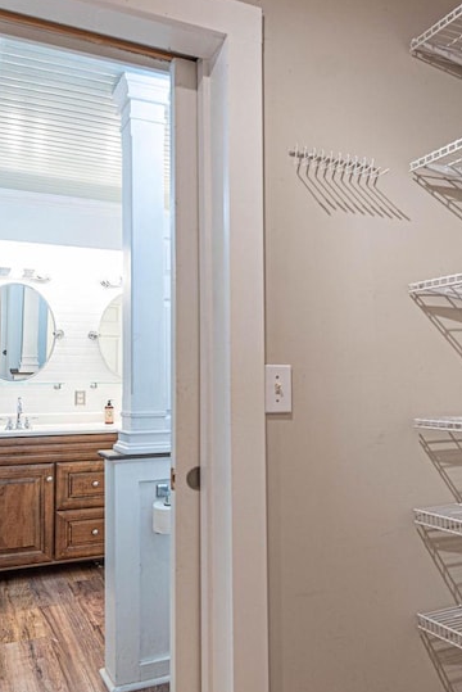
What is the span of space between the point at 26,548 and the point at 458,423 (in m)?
3.04

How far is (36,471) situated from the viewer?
3.85 m

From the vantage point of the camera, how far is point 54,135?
141 inches

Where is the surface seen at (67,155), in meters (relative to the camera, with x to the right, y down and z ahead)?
(-1.01, -1.17, 3.92)

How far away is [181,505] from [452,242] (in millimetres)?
1107

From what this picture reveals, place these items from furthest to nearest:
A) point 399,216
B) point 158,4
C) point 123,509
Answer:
1. point 123,509
2. point 399,216
3. point 158,4

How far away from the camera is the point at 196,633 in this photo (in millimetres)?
1583

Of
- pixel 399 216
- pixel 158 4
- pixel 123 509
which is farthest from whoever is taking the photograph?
pixel 123 509

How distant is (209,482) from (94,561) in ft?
9.63

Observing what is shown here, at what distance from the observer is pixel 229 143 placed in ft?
5.02

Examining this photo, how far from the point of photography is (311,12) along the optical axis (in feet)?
5.49

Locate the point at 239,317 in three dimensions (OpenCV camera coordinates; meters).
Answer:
(0.02, -0.07, 1.50)

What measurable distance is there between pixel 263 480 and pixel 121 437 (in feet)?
4.25

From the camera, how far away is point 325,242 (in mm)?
1649

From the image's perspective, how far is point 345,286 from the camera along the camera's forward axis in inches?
65.6

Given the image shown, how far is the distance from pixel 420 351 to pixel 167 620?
1592 millimetres

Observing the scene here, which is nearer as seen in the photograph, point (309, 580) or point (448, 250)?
point (309, 580)

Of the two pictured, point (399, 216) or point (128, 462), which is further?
point (128, 462)

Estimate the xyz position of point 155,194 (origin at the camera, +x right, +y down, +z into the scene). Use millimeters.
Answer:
(-325, -654, 2732)

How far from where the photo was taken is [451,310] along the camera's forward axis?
1.83 meters

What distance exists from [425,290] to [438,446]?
0.45 metres

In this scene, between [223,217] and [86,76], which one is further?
[86,76]

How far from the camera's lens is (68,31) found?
152 cm
